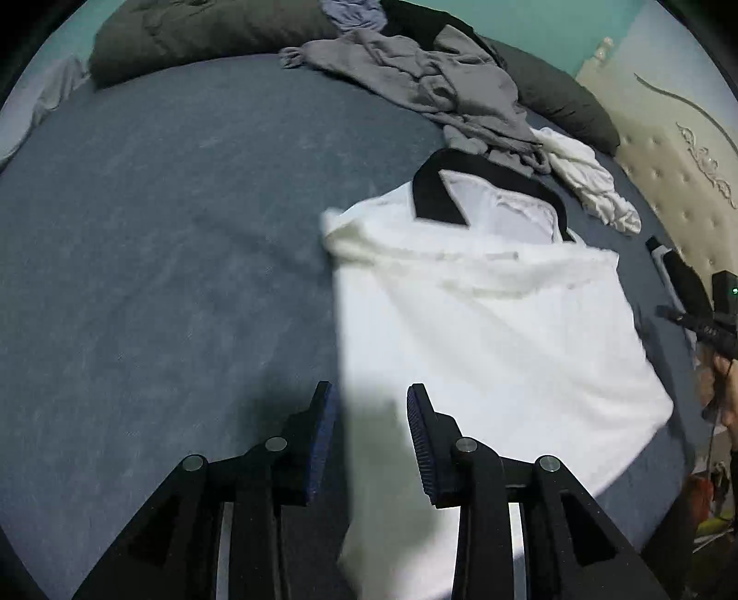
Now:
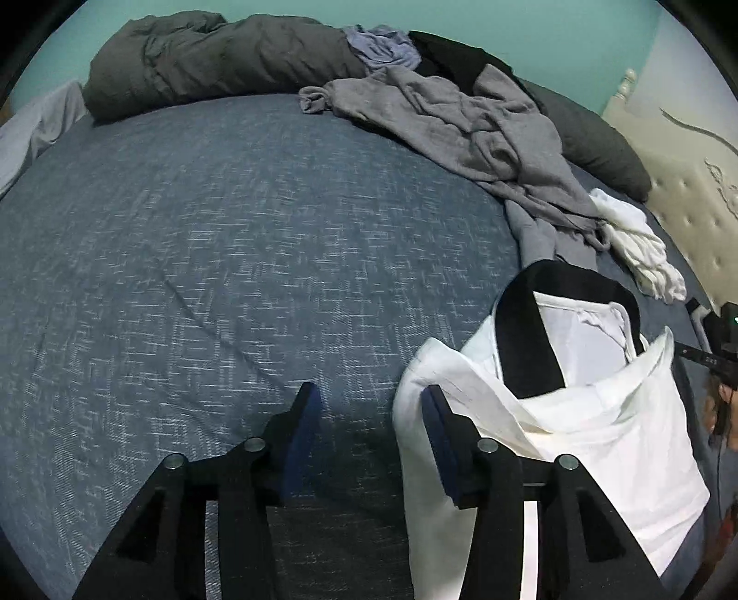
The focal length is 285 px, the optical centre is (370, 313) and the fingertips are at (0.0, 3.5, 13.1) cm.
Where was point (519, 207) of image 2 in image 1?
[455, 129]
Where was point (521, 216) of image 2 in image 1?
[454, 134]
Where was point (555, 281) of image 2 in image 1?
[464, 164]
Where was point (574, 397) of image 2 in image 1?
[479, 232]
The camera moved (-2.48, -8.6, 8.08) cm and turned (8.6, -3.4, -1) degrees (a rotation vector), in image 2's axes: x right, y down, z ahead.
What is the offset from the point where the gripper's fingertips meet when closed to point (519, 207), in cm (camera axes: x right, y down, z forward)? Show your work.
In image 1: (455, 129)
Lens distortion: too large to triangulate
Depth by eye ~ 27.2 cm
Right of the camera ~ 16.6 cm
Down from the camera ~ -11.9 cm
Offset = (right, down, depth) - fingertips = (16.6, -11.9, 27.2) - (0.0, 3.5, 13.1) = (16.6, -15.4, 14.1) cm
Between the fingers? no
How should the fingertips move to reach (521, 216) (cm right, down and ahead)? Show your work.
In image 1: (454, 134)
Lens distortion: too large to triangulate
Depth by eye ~ 26.1 cm
Right of the camera ~ 16.1 cm
Down from the camera ~ -10.3 cm
Offset = (right, down, depth) - fingertips = (16.1, -10.3, 26.1) - (0.0, 3.5, 13.1) = (16.1, -13.8, 13.0) cm
Between the fingers? no
